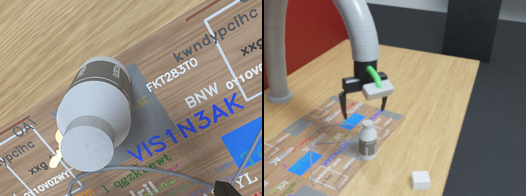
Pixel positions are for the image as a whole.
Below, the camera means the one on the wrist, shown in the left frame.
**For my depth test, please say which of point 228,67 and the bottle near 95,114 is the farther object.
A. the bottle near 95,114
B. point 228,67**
B.

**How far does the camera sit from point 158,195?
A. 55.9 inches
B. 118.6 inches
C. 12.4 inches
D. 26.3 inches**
C.

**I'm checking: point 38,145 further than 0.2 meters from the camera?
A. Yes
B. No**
A.

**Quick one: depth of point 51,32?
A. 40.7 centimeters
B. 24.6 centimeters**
B.

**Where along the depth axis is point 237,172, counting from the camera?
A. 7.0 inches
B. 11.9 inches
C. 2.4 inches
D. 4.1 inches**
B.

